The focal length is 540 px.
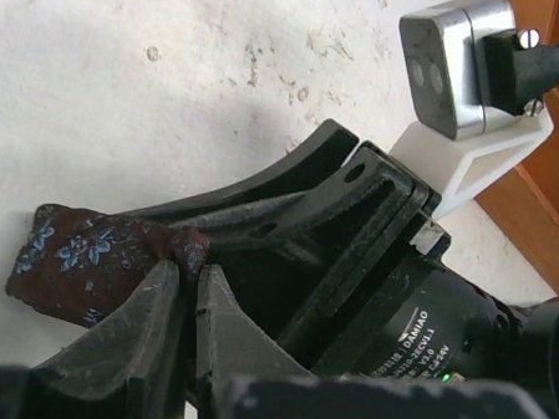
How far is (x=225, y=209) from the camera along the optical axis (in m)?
0.194

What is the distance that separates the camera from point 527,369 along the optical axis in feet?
0.631

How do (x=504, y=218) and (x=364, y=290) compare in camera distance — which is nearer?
(x=364, y=290)

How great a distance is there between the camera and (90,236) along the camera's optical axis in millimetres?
166

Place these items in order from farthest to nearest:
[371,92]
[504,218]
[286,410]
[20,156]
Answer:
1. [504,218]
2. [371,92]
3. [20,156]
4. [286,410]

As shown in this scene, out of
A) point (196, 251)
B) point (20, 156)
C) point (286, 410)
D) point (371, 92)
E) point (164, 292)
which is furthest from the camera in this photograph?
point (371, 92)

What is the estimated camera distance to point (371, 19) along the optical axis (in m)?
0.357

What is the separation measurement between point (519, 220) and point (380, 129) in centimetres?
17.1

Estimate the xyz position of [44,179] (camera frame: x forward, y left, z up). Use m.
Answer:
(0.204, 0.094, 0.012)

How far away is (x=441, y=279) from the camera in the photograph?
196mm

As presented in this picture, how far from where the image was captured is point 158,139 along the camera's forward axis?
0.797ft

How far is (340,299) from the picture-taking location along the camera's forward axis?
0.171 m

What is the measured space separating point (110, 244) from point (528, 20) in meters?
0.406

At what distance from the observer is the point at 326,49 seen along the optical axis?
32.7 cm

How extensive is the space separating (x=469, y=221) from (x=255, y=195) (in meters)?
0.294

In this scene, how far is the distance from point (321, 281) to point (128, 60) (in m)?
0.133

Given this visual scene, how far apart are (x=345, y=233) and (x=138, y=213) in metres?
0.085

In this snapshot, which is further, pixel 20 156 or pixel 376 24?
pixel 376 24

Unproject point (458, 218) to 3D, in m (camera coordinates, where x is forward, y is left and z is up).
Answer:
(0.438, -0.137, -0.007)

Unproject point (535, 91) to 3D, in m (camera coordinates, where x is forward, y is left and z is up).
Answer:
(0.166, -0.074, 0.034)

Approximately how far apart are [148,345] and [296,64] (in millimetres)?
247

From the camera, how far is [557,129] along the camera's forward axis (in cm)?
48.0
